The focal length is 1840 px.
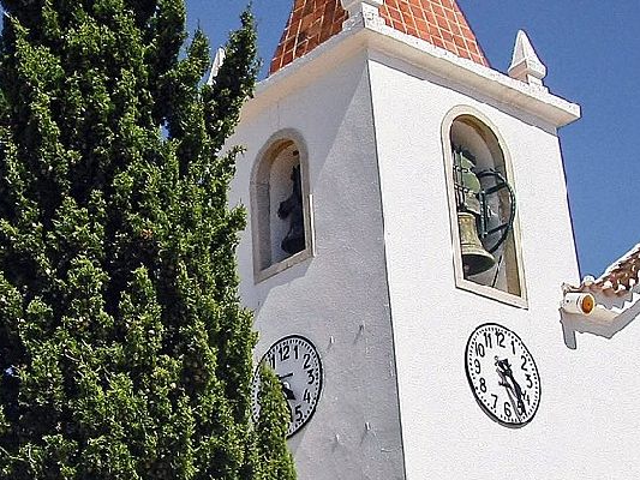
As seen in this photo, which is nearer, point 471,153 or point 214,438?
point 214,438

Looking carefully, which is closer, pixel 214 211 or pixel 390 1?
pixel 214 211

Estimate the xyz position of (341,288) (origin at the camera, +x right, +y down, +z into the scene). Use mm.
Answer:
(139, 321, 12211)

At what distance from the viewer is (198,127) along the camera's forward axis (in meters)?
10.4

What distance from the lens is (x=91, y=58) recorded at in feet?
34.0

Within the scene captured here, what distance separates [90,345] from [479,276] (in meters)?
4.44

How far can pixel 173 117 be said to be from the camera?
10.4 meters

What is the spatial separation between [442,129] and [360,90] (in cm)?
69

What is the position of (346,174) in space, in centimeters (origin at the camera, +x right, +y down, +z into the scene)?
(18, -45, 1259)

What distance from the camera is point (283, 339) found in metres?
12.6

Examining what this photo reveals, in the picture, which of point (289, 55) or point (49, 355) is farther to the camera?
point (289, 55)

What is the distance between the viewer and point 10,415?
932 cm

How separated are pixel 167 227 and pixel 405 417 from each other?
2.43 m

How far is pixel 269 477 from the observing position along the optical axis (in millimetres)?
9433

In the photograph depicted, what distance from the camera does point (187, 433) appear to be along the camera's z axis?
9.18 metres

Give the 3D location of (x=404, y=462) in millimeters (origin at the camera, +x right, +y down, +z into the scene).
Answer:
(503, 1348, 11229)

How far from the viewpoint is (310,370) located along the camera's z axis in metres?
12.2

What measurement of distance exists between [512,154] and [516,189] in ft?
0.93

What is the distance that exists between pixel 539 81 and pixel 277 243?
8.17 ft

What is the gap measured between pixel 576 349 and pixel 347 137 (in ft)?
7.23

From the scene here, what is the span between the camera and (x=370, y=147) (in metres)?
12.5
